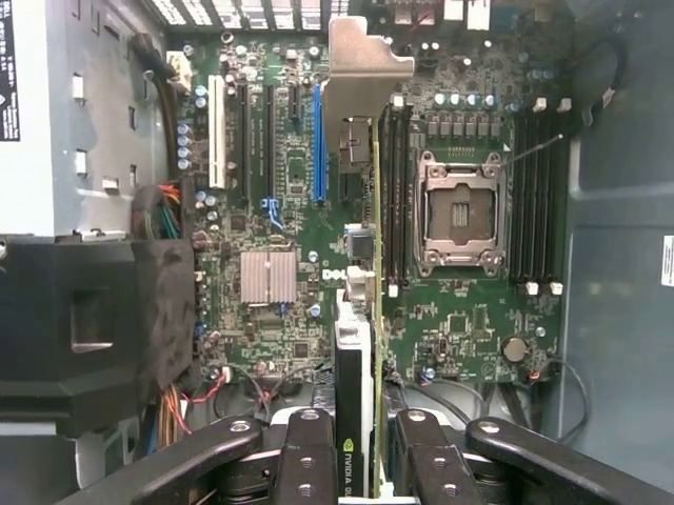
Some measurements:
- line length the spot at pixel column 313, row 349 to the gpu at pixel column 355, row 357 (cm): 23.3
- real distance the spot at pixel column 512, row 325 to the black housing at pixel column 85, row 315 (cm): 31.4
